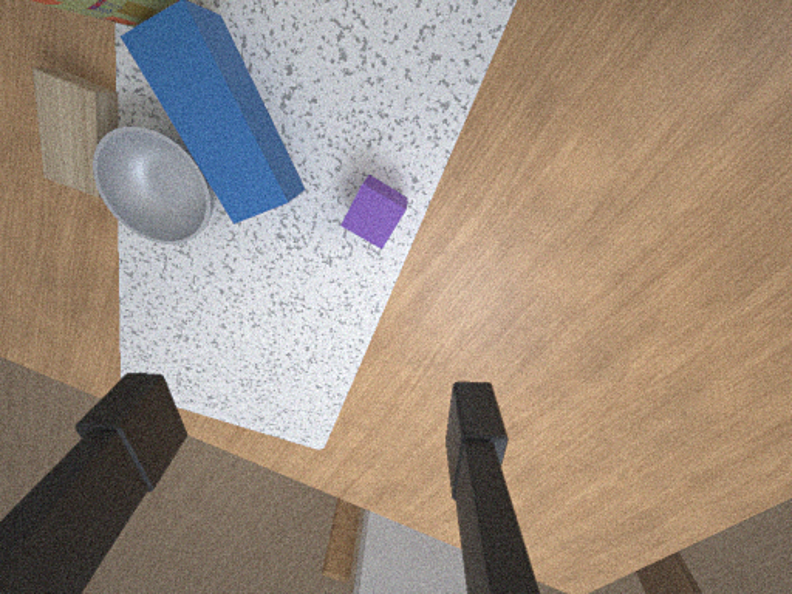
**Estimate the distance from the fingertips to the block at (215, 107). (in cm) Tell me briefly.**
Estimated at 21.9 cm.

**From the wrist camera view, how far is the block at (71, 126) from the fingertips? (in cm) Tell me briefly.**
The fingertips are 30.6 cm from the block at (71, 126).

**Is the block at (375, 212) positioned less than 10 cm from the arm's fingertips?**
no

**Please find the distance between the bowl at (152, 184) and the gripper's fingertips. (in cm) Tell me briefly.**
That's about 29.3 cm.

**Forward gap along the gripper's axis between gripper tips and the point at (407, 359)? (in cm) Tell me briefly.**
22.3 cm forward.

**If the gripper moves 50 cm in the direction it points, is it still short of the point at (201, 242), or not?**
no

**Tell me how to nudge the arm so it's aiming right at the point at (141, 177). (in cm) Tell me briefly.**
Slide 18.8 cm left and 1.1 cm up.

